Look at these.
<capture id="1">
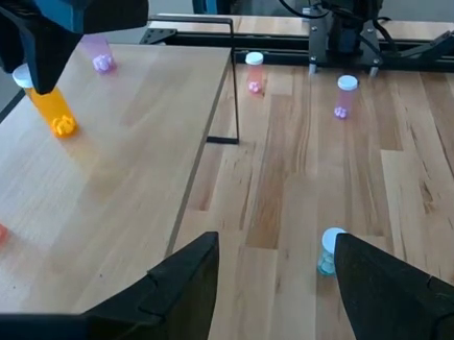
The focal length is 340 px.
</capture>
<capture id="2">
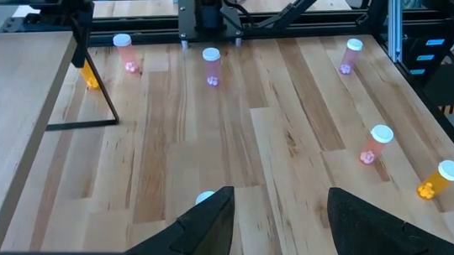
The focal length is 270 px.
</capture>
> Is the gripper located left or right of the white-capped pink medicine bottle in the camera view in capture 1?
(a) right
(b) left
b
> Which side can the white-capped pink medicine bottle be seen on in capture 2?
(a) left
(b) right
b
